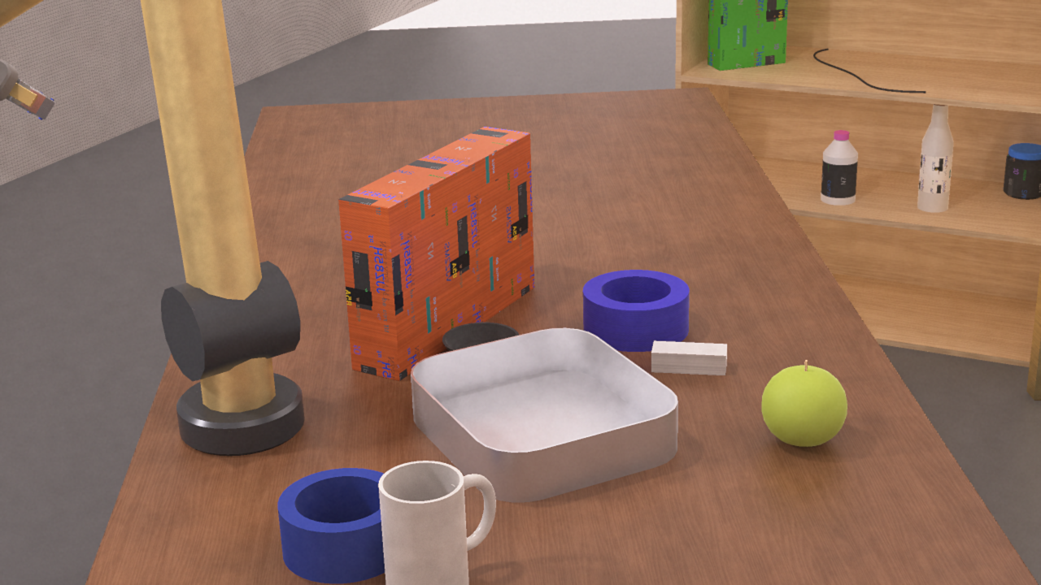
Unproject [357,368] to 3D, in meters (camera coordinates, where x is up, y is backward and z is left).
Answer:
(-0.080, -1.582, 0.171)

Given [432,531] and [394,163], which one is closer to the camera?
[432,531]

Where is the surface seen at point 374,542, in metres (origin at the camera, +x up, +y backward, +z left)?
(-0.201, -1.214, 0.117)

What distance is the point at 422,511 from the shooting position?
1.15m

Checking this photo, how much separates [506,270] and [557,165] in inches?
20.77

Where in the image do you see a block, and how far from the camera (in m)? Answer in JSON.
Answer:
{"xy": [689, 357], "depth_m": 1.548}

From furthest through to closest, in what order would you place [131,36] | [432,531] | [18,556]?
1. [131,36]
2. [18,556]
3. [432,531]

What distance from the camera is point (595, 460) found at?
1.34 metres

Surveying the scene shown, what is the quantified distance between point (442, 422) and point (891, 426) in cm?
42.7

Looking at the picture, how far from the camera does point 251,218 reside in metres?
1.39

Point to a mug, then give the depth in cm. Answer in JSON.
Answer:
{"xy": [429, 526], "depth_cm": 115.2}

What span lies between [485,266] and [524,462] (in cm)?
40.2

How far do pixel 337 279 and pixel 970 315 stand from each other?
176.8cm

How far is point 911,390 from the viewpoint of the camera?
2873mm

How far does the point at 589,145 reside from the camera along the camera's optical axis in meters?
2.29

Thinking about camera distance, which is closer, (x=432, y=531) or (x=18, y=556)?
(x=432, y=531)

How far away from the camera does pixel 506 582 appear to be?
1212 mm

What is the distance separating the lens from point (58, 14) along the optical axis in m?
4.31

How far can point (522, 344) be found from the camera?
5.048 ft
